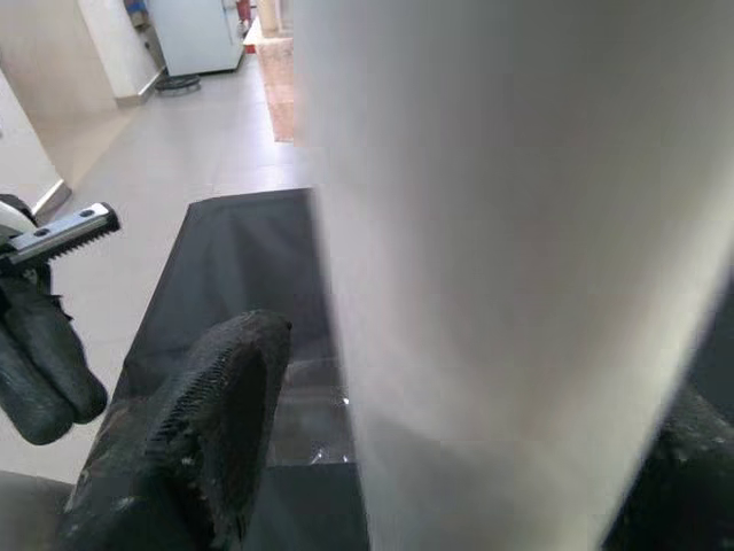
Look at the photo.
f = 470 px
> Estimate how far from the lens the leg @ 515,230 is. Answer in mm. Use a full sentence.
In this image, the depth of the leg @ 515,230 is roughly 45 mm.
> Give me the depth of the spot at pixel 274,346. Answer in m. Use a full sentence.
Measured from the camera, the spot at pixel 274,346 is 0.084 m away.
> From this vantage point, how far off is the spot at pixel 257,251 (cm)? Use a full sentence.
The depth of the spot at pixel 257,251 is 37.0 cm.
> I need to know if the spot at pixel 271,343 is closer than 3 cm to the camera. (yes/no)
no
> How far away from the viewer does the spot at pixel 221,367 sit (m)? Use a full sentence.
Relative to the camera, the spot at pixel 221,367 sits at a depth of 0.069 m.
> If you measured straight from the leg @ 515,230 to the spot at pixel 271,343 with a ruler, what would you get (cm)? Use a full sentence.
The leg @ 515,230 and the spot at pixel 271,343 sit about 5.2 cm from each other.
